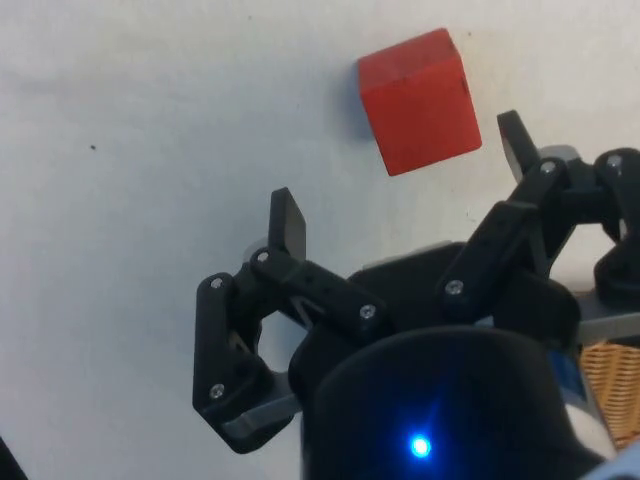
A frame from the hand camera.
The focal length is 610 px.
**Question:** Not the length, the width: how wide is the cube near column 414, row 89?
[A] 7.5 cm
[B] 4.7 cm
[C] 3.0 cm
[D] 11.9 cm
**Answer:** [B] 4.7 cm

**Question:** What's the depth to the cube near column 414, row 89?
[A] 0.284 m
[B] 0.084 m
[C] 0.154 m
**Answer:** [A] 0.284 m

